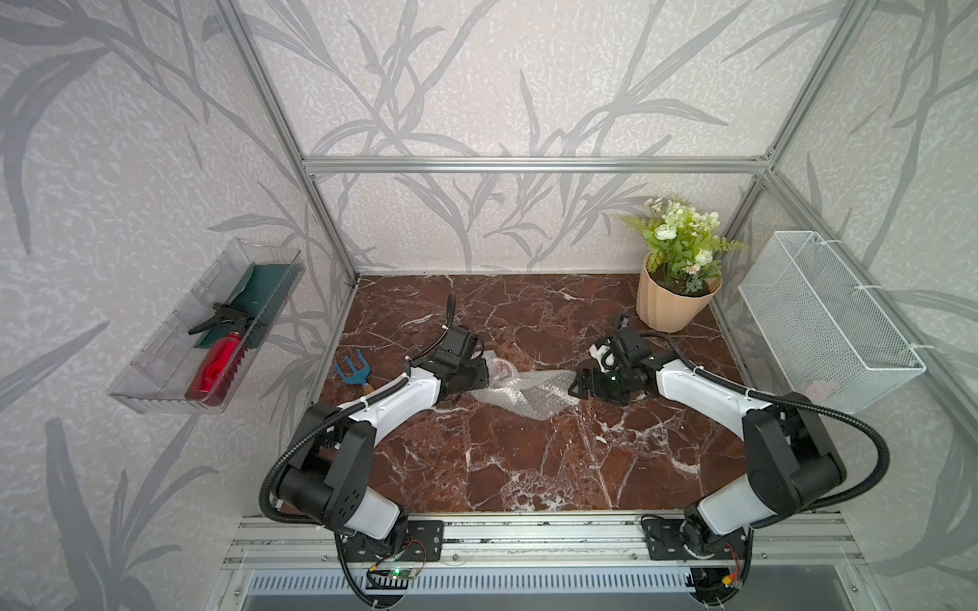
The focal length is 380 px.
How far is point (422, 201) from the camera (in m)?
1.069
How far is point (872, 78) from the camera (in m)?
0.714
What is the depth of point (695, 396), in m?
0.577
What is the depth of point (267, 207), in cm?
86.8
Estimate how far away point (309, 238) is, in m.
1.038
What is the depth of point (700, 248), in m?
0.862
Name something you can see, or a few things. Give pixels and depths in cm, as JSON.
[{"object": "white mug red interior", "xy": [501, 371], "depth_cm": 91.8}, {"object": "red spray bottle", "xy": [220, 361], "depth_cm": 60.7}, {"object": "white wire mesh basket", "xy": [845, 356], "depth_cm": 62.4}, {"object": "green trowel", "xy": [254, 304], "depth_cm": 72.9}, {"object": "potted plant terracotta pot", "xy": [680, 272], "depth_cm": 103.5}]
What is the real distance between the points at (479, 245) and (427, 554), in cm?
82.2
